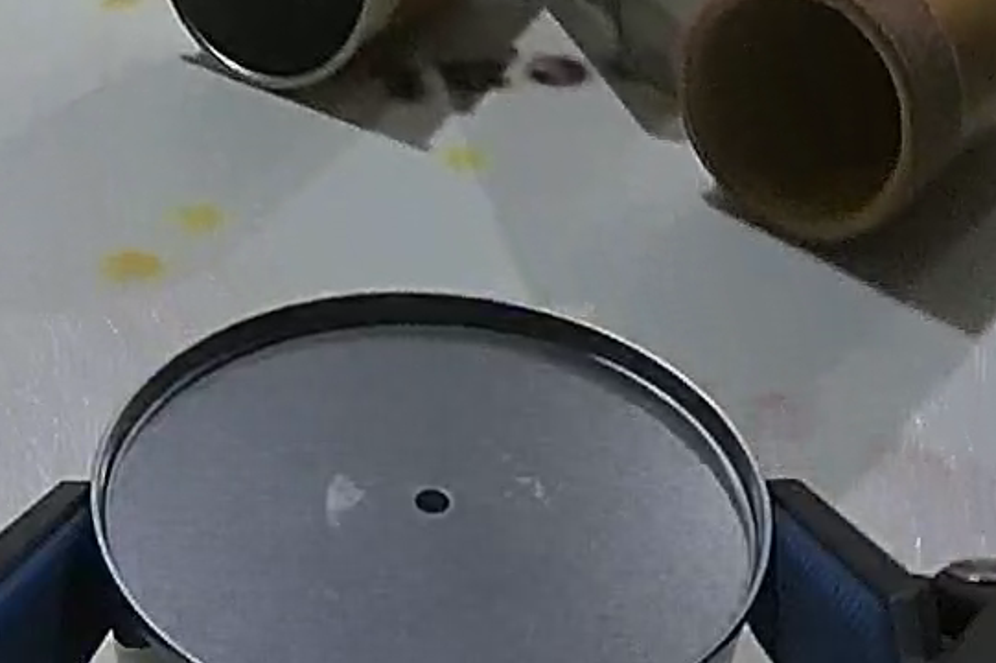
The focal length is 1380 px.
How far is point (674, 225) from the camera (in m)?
0.348
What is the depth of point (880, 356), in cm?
30.5
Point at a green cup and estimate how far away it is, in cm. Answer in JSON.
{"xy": [426, 557], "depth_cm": 12.5}
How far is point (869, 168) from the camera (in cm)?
34.4
